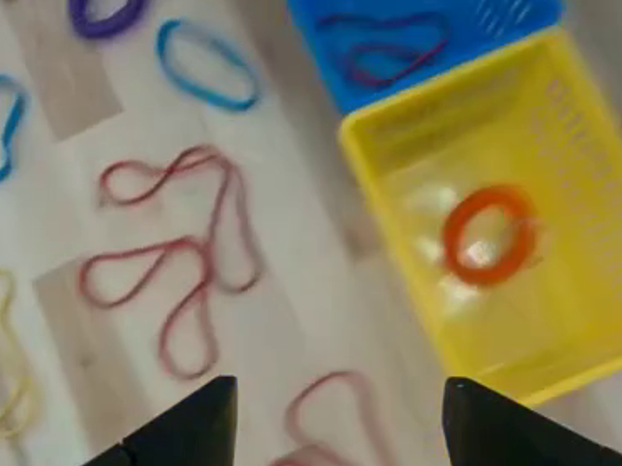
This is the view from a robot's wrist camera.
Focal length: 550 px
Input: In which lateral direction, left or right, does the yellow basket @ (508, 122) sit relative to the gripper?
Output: Right
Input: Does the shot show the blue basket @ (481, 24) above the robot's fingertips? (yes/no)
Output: Yes
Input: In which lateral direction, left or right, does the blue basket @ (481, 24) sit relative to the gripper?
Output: Right
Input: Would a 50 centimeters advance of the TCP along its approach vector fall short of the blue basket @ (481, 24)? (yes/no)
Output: No
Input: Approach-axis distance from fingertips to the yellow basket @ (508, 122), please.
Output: About 22.3 centimeters
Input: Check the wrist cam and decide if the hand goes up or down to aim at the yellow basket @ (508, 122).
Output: Up
